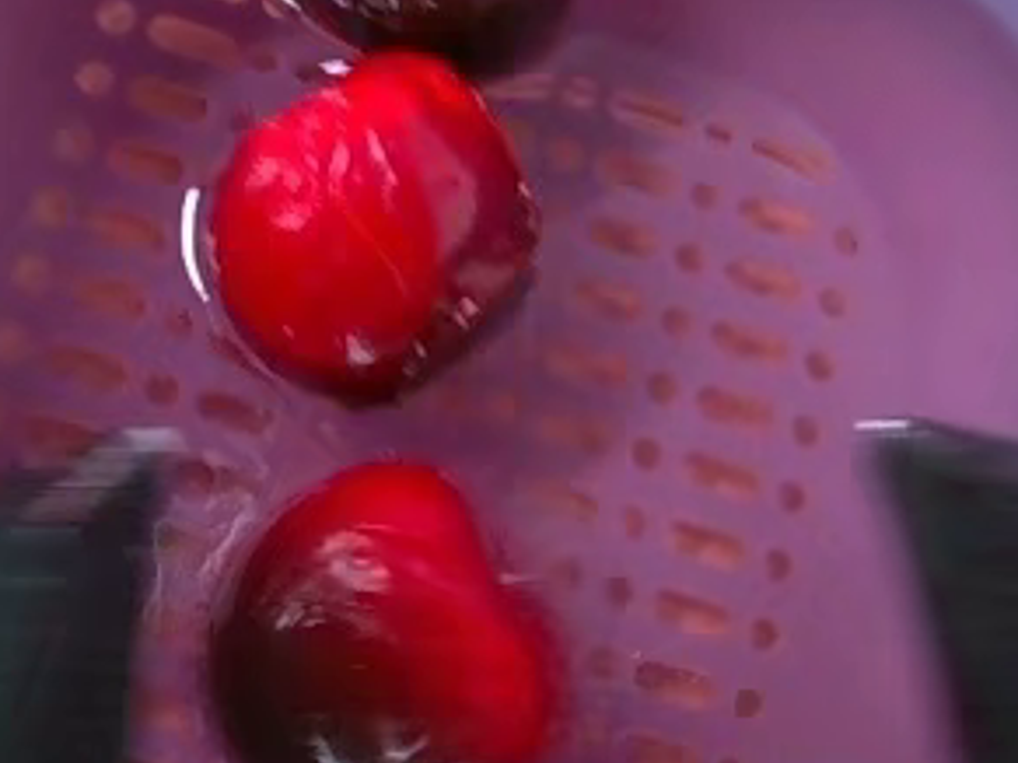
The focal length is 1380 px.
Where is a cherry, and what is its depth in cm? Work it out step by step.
Location: (383, 677)
Opposite edges: (234, 756), (498, 578)
Apparent size = sqrt((498 - 234)^2 + (756 - 578)^2) = 318 px
Physical size ≈ 2.9 cm
Depth = focal length * physical size / apparent size = 1380 * 2.9 / 318 = 12.6 cm
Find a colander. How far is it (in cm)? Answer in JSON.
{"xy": [1012, 71], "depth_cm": 14.2}
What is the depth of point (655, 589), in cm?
14.1
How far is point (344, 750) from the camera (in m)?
0.120
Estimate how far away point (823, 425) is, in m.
0.147
